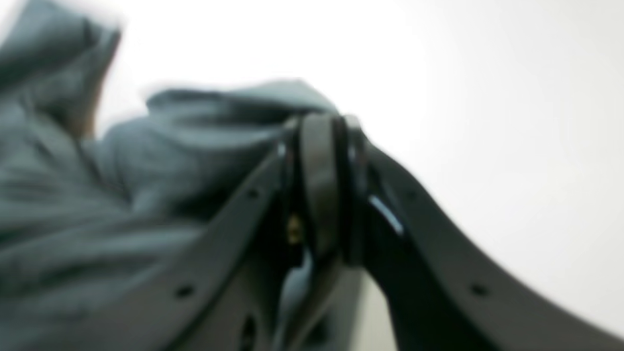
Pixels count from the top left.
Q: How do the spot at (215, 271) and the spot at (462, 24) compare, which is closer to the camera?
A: spot at (215, 271)
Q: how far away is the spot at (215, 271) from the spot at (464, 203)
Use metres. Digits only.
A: 0.139
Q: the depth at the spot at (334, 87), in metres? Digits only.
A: 0.204
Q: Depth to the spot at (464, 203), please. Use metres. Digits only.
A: 0.170
